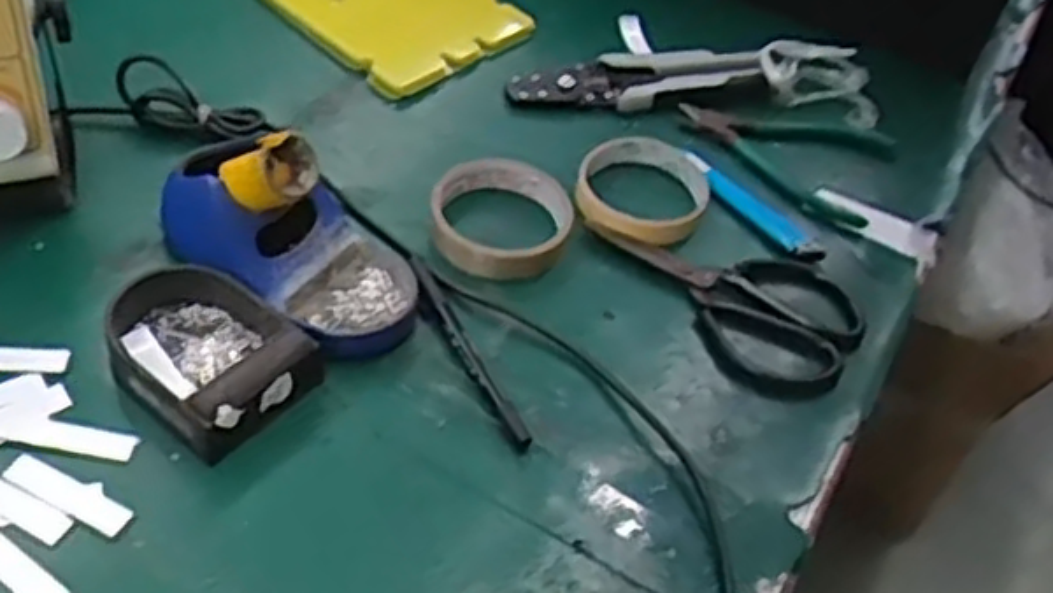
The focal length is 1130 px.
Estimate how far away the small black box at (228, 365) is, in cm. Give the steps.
Edge pixels: (128, 284), (276, 417)
Actual size ≈ 10.2 cm
Apparent size = √((276 − 128)² + (417 − 284)²) = 199 px
Distance = focal length × actual size ÷ apparent size = 1130 × 10.2 ÷ 199 = 57.9 cm
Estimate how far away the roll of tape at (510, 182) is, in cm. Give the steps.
Edge pixels: (430, 216), (574, 216)
Actual size ≈ 8.8 cm
Apparent size = 574 − 430 = 144 px
Distance = focal length × actual size ÷ apparent size = 1130 × 8.8 ÷ 144 = 69.1 cm
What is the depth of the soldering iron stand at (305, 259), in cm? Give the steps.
Edge pixels: (200, 149), (369, 358)
Actual size ≈ 14.7 cm
Apparent size = √((369 − 200)² + (358 − 149)²) = 269 px
Distance = focal length × actual size ÷ apparent size = 1130 × 14.7 ÷ 269 = 61.8 cm
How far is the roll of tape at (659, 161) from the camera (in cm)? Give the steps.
Edge pixels: (573, 191), (710, 191)
Actual size ≈ 8.8 cm
Apparent size = 710 − 573 = 137 px
Distance = focal length × actual size ÷ apparent size = 1130 × 8.8 ÷ 137 = 72.6 cm
